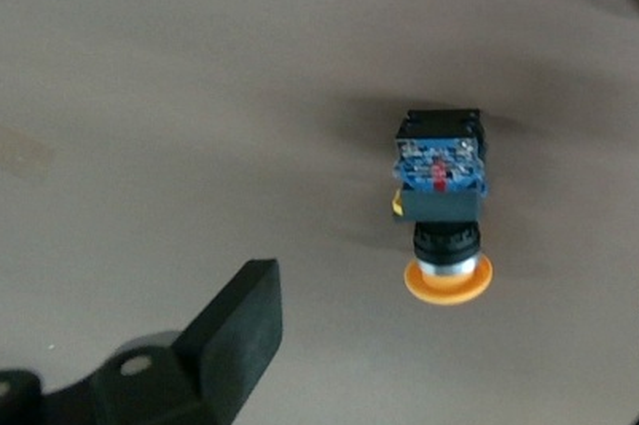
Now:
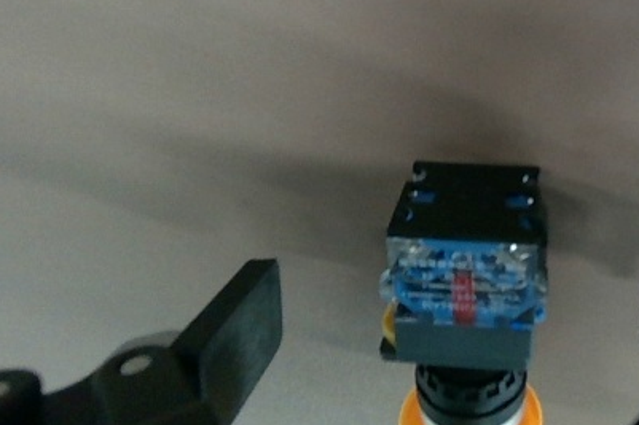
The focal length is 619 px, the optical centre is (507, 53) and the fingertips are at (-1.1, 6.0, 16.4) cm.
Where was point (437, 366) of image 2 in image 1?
[426, 223]
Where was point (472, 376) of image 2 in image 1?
[446, 228]
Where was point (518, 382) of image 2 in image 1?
[474, 236]
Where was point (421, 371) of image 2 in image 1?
[416, 231]
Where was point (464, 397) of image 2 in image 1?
[442, 241]
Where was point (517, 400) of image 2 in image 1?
[474, 247]
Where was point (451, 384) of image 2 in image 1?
[434, 234]
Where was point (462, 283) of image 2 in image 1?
[437, 164]
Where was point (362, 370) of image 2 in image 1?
[380, 259]
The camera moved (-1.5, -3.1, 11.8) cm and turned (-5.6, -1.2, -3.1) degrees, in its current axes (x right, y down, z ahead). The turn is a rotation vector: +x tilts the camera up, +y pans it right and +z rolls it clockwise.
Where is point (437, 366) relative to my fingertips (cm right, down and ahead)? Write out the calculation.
Match in image 1: (426, 223)
Lens distortion: small
Corrected for the turn = (426, 223) rotated by (5.6, 1.2, 3.1) degrees = (433, 155)
Shift in y = 155 - 366 = -211 px
Pixels from centre = 155 - 53 = 102 px
Depth = (focal length * move down - pixels from centre * move ahead) / shift = (619 * (-3.1) - 102 * 11.8) / (-211) = (-1918.9 - 1203.6) / (-211) = -3122.5 / (-211) = 14.8 cm
Right of the camera = (x - centre x) * depth / focal length = (437 - 507) * 14.8 / 619 = -1.7 cm
Down from the camera = (y - centre y) * depth / focal length = (366 - 53) * 14.8 / 619 = 7.5 cm
Offset = (right, down, depth) - fingertips = (-1.7, 7.5, 14.8) - (-1.1, 6.0, 16.4) = (-0.6, 1.5, -1.6) cm
If I closed now, would that point be between the fingertips? maybe
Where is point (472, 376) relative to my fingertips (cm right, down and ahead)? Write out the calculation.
Match in image 1: (446, 228)
Lens distortion: small
Corrected for the turn = (446, 228) rotated by (5.6, 1.2, 3.1) degrees = (453, 161)
Shift in y = 161 - 376 = -215 px
Pixels from centre = 161 - 53 = 108 px
Depth = (focal length * move down - pixels from centre * move ahead) / shift = (619 * (-3.1) - 108 * 11.8) / (-215) = (-1918.9 - 1274.4) / (-215) = -3193.3 / (-215) = 14.9 cm
Right of the camera = (x - centre x) * depth / focal length = (472 - 507) * 14.9 / 619 = -0.8 cm
Down from the camera = (y - centre y) * depth / focal length = (376 - 53) * 14.9 / 619 = 7.8 cm
Offset = (right, down, depth) - fingertips = (-0.8, 7.8, 14.9) - (-1.1, 6.0, 16.4) = (0.3, 1.8, -1.5) cm
If I closed now, would that point be between the fingertips? maybe
